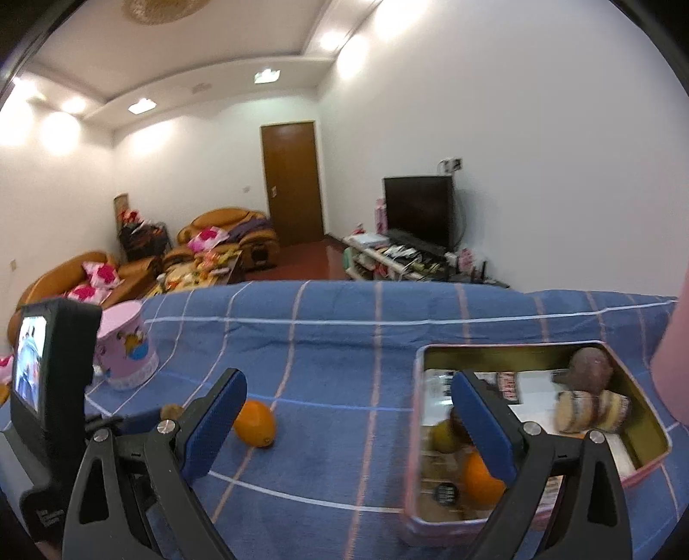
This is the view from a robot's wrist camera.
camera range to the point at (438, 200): 4.7 feet
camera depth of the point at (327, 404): 0.7 feet
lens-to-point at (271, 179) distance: 12.6 feet
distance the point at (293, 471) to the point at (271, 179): 14.3 feet
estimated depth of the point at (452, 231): 4.6 feet
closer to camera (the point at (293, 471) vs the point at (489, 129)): The point at (293, 471)
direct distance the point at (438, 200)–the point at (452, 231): 0.7 feet
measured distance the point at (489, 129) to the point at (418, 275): 3.1 feet
